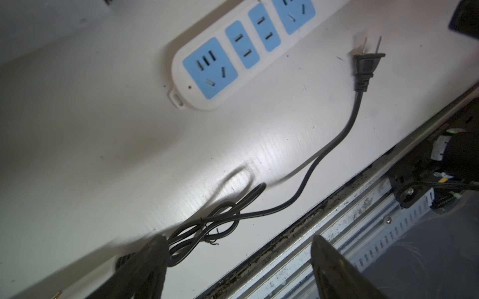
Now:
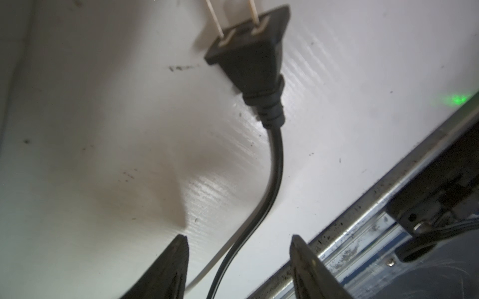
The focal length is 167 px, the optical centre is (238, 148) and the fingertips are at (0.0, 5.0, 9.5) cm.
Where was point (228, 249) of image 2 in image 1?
[314, 159]
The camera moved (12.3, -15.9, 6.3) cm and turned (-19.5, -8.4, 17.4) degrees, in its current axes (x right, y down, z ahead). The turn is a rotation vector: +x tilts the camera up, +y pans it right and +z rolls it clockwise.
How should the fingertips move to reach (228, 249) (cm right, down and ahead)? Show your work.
Match in image 1: (314, 159)
Lens distortion: small
Corrected for the turn = (314, 159) rotated by (19.5, 8.4, -17.4) degrees = (342, 69)
Parallax in y = 69 - 249 = -180 px
Pixels from centre = 69 - 148 = -79 px
Depth = (focal length * move down - pixels from centre * move ahead) / parallax = (167 * (-15.9) - (-79) * 6.3) / (-180) = (-2655.3 - (-497.7)) / (-180) = -2157.6 / (-180) = 12.0 cm
Right of the camera ≈ -0.7 cm
Down from the camera ≈ 6.8 cm
Offset = (right, down, depth) - fingertips = (-0.7, 6.8, 12.0) - (0.0, 5.0, 9.5) = (-0.7, 1.8, 2.5) cm
Between the fingers? no
